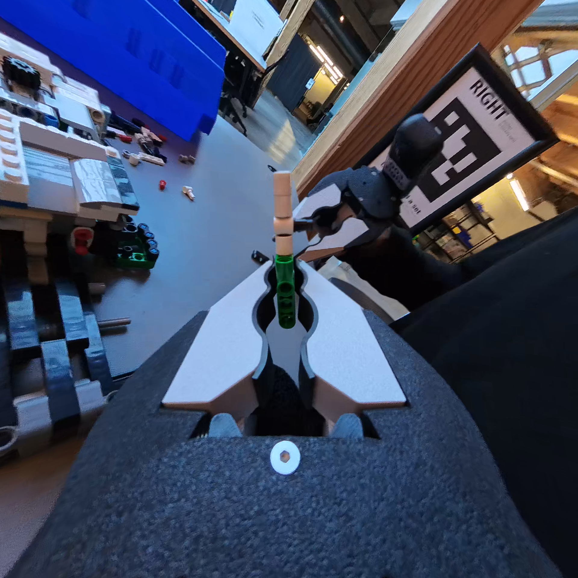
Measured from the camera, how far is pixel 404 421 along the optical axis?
0.197 feet

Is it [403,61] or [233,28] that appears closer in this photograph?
[403,61]

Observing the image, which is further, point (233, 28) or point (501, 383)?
point (233, 28)

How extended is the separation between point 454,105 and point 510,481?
659mm

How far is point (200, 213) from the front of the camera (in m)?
0.269

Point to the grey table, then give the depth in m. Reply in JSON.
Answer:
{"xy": [200, 250], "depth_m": 0.233}

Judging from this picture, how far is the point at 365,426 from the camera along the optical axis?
60mm

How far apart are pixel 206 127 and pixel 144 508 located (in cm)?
40.3

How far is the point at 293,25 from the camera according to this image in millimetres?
3676

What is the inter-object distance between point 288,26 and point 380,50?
166.4 centimetres

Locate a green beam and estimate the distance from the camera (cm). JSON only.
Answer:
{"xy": [285, 290], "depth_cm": 12.3}

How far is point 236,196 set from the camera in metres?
0.347

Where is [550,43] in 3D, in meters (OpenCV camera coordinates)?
(3.355, -3.147, 3.112)

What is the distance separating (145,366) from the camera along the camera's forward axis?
0.073m

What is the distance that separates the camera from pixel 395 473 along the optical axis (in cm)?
4.7

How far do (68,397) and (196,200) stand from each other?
232mm

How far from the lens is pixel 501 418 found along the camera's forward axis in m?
0.200

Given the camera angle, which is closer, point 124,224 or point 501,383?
point 124,224

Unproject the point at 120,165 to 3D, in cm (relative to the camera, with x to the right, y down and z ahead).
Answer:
(-9.6, -7.0, 13.9)
